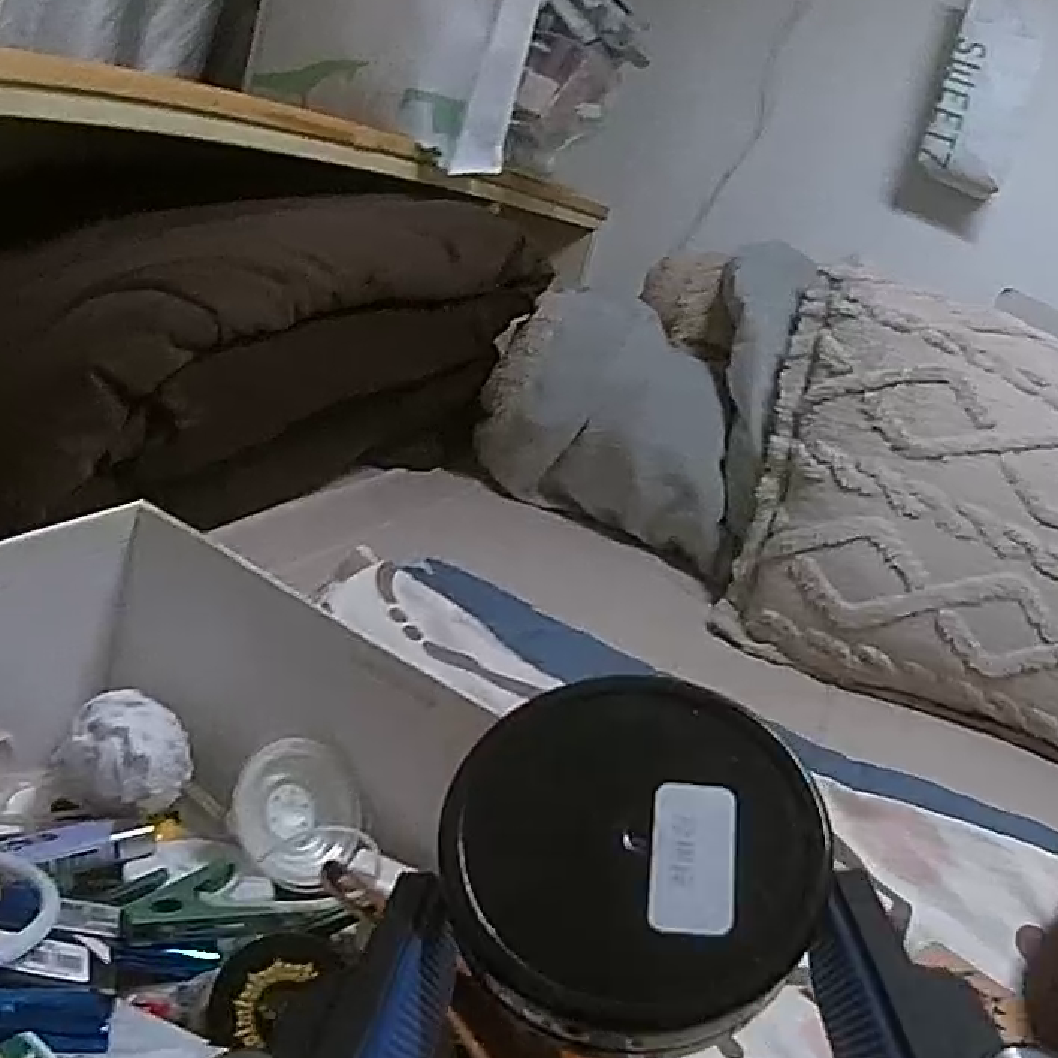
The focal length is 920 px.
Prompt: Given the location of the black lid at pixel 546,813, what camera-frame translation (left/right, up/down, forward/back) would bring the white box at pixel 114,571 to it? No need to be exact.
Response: Right: 19 centimeters / down: 5 centimeters / back: 21 centimeters

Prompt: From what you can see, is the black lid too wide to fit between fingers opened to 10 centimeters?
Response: No

